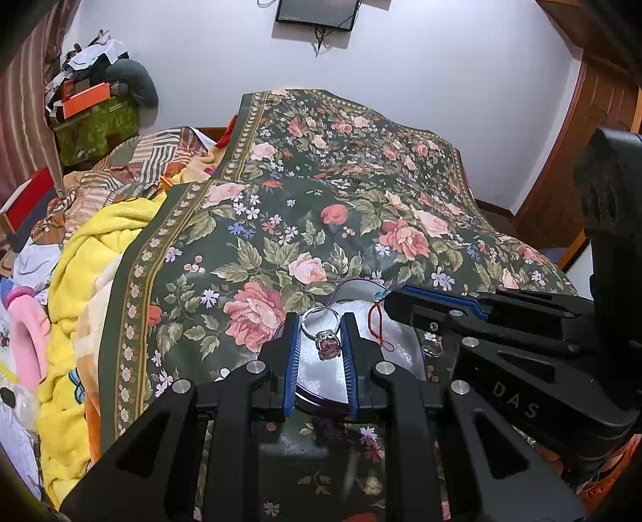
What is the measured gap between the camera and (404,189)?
40.5 centimetres

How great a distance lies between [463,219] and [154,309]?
2.133 ft

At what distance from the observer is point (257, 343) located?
0.528ft

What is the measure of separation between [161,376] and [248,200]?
0.190 metres

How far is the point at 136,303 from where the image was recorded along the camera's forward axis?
6.48 inches

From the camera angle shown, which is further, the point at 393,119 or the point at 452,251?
the point at 393,119

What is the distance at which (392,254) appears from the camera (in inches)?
9.09

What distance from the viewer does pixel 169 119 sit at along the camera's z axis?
1.150 m

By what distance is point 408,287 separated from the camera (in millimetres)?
143

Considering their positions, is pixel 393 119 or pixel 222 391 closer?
pixel 222 391

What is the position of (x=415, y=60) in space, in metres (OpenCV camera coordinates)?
(0.547, -1.164, 1.016)

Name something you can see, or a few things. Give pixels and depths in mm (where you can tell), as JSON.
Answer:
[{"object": "heart-shaped box", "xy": [317, 403], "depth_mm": 121}, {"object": "silver ring", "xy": [328, 341]}, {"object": "floral bedspread", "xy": [281, 241], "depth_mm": 235}, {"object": "yellow blanket", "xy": [80, 281]}]

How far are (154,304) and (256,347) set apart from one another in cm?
9.2

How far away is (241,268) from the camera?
202mm

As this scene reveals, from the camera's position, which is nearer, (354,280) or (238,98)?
(354,280)

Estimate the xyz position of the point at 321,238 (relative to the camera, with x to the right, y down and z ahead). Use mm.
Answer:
(0, -20, 242)

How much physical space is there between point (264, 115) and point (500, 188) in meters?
2.127

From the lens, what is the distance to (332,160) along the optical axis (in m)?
0.531
